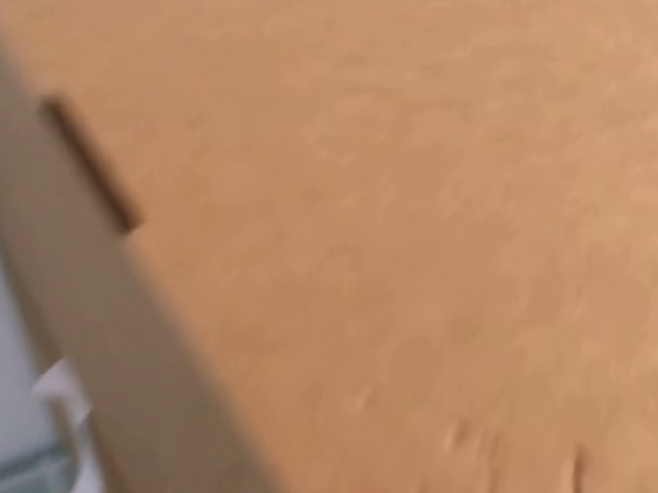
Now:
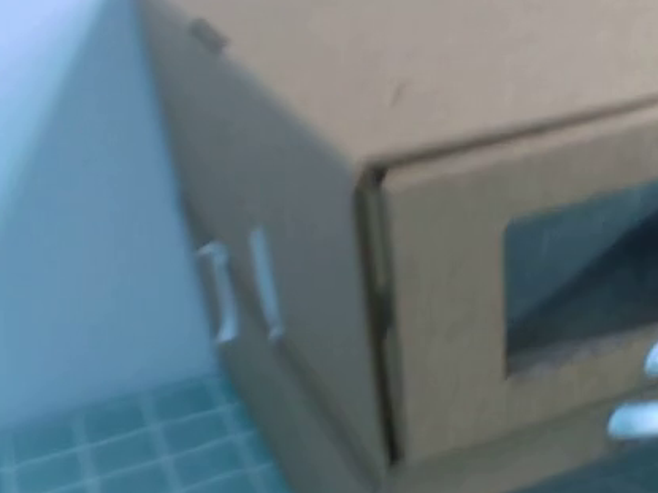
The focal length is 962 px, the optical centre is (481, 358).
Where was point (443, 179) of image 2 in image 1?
out of view
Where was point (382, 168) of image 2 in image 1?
out of view
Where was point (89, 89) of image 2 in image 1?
out of view
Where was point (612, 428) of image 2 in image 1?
out of view
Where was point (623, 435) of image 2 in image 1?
out of view
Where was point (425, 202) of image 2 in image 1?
out of view
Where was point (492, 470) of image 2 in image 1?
out of view
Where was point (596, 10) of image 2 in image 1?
out of view
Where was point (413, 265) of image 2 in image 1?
out of view
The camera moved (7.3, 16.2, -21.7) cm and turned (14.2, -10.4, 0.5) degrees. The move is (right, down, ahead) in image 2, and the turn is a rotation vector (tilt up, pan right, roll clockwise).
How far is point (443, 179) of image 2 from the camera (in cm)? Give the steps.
Same point in image 1: out of view, so can't triangulate
Depth by eye: about 34.6 cm
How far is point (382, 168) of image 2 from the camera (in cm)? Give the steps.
Same point in image 1: out of view, so can't triangulate
Depth by eye: about 34.3 cm
